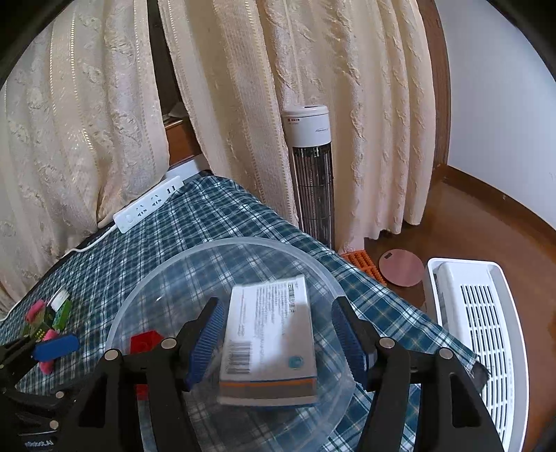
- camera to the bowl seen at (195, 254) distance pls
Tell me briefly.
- 22.2 cm.
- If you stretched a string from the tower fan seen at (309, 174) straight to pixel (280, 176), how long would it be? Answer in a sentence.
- I get 10.0 cm.
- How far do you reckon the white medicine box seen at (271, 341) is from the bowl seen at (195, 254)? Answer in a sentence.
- I'd say 13.4 cm.
